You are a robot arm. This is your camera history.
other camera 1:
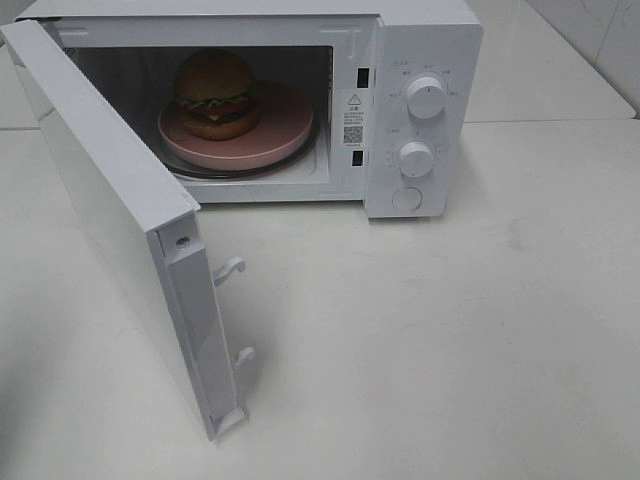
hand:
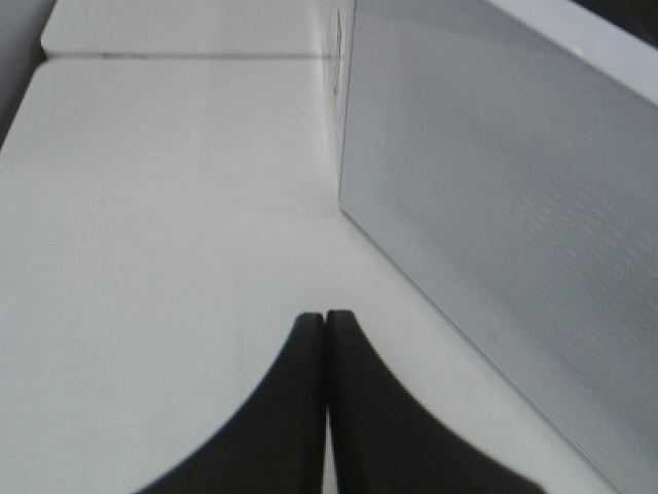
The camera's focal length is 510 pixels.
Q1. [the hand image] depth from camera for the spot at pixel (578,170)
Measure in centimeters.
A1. 24.7 cm.

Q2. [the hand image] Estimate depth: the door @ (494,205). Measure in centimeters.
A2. 30.4 cm.

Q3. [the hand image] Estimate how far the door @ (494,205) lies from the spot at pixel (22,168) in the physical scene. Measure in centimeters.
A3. 45.0 cm.

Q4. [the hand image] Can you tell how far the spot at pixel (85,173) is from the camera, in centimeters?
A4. 50.2 cm.

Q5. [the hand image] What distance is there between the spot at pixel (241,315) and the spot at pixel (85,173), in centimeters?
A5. 22.5 cm.

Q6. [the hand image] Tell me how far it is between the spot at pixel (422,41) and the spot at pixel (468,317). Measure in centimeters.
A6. 20.6 cm.

